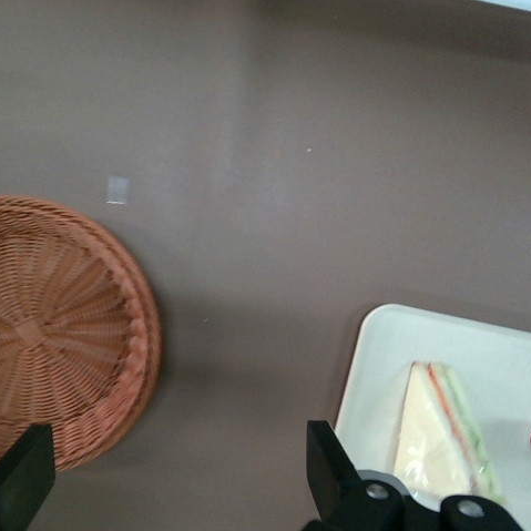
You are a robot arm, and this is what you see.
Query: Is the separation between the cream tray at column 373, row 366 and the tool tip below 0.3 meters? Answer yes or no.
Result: no
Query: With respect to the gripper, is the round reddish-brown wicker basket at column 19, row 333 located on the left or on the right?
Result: left
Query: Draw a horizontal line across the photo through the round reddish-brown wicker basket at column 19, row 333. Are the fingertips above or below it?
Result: below
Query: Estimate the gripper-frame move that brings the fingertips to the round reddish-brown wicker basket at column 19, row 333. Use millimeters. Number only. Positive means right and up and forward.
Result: -202, -71, 317
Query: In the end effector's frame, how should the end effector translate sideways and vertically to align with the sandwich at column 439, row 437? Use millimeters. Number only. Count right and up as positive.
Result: 270, -182
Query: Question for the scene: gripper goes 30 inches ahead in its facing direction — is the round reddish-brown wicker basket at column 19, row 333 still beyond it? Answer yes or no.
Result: no
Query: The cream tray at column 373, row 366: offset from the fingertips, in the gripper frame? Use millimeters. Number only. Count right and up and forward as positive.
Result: 203, -112, 318
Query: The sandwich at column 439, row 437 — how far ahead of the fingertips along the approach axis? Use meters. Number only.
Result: 0.285
